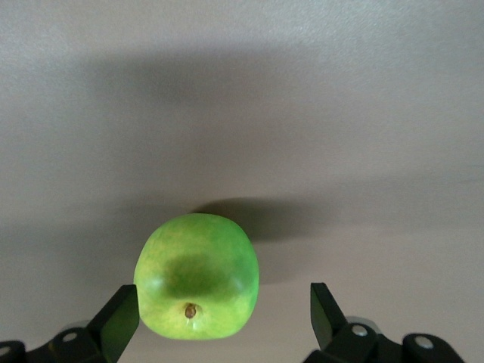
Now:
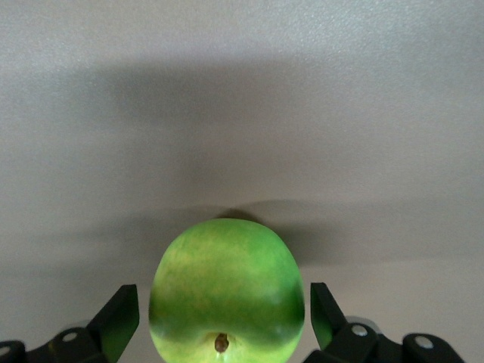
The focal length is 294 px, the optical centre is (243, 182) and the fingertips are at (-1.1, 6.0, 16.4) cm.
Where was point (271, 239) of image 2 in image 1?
[231, 230]
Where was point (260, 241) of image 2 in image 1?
[221, 232]
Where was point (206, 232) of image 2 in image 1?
[178, 225]
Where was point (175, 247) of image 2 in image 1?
[153, 237]
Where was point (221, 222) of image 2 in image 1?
[191, 217]
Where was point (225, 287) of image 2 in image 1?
[191, 267]
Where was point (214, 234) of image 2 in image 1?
[184, 226]
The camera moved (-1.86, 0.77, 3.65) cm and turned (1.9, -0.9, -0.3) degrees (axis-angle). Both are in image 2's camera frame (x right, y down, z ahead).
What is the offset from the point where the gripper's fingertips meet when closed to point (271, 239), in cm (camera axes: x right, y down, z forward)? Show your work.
In image 1: (231, 230)
Lens distortion: small
Without the rotation = (231, 230) rotated by (-1.9, 0.9, 0.3) degrees = (235, 240)
Parallax in x = 235 - 271 = -36 px
Pixels from centre = 235 - 243 = -8 px
Depth = (focal length * move right - pixels from centre * move ahead) / parallax = (294 * (-1.86) - (-8) * 3.65) / (-36) = (-546.84 - (-29.2)) / (-36) = -517.64 / (-36) = 14.4 cm
Right of the camera = (x - centre x) * depth / focal length = (271 - 243) * 14.4 / 294 = 1.4 cm
Down from the camera = (y - centre y) * depth / focal length = (239 - 182) * 14.4 / 294 = 2.8 cm
From the fingertips = (right, down, depth) - fingertips = (1.4, 2.8, 14.4) - (-1.1, 6.0, 16.4) = (2.5, -3.2, -2.0) cm
Is that point where the fingertips would close? no
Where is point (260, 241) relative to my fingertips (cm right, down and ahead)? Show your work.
In image 1: (221, 232)
Lens distortion: small
Without the rotation = (221, 232) rotated by (-1.9, 0.9, 0.3) degrees = (225, 242)
Parallax in x = 225 - 260 = -35 px
Pixels from centre = 225 - 243 = -18 px
Depth = (focal length * move right - pixels from centre * move ahead) / parallax = (294 * (-1.86) - (-18) * 3.65) / (-35) = (-546.84 - (-65.7)) / (-35) = -481.14 / (-35) = 13.7 cm
Right of the camera = (x - centre x) * depth / focal length = (260 - 243) * 13.7 / 294 = 0.8 cm
Down from the camera = (y - centre y) * depth / focal length = (241 - 182) * 13.7 / 294 = 2.7 cm
From the fingertips = (right, down, depth) - fingertips = (0.8, 2.7, 13.7) - (-1.1, 6.0, 16.4) = (1.9, -3.3, -2.7) cm
Is that point where the fingertips would close? no
